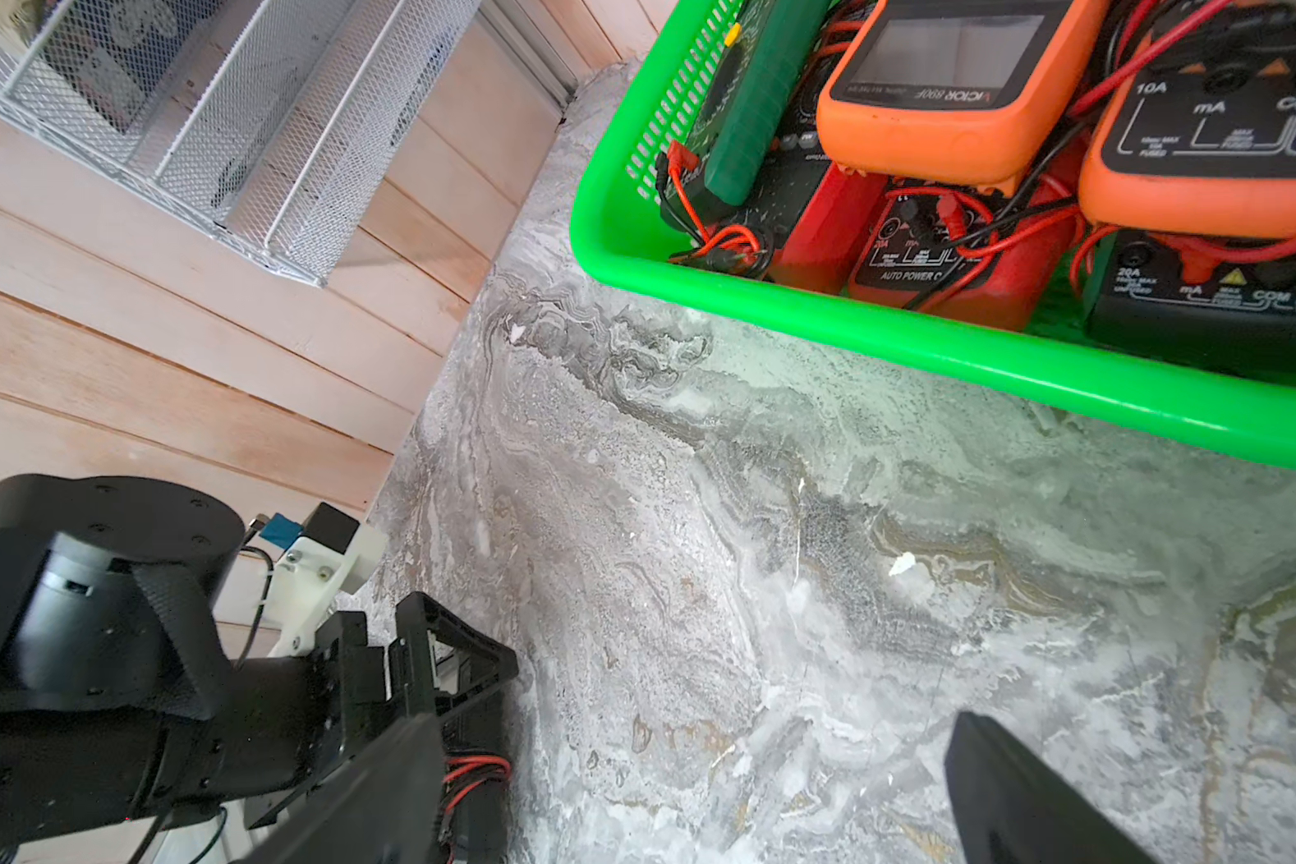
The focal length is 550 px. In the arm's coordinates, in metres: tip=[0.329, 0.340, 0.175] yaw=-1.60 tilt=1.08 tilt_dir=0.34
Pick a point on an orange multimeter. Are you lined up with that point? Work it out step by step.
Orange multimeter: at (952, 85)
Going straight down, the gripper lands at: (936, 759)
Offset right in the image: about 0.067 m
Offset up in the image: about 0.191 m
Image right, in the arm's axes = (cos(yaw), sin(yaw)) = (cos(-1.60), sin(-1.60)) = (-0.029, -1.000)
Image up, in the arm's axes = (-sin(yaw), cos(yaw)) = (1.000, -0.029)
Move = offset right * image right + offset up * image up = 0.067 * (-0.029, -1.000) + 0.191 * (1.000, -0.029) = (0.189, -0.073) m
Goal = tip + move = (0.329, 0.340) + (0.189, -0.073) = (0.518, 0.267) m
Length of the move = sqrt(0.189^2 + (-0.073)^2) = 0.203 m
Lined up (within 0.02 m)? 0.203 >= 0.02, so no
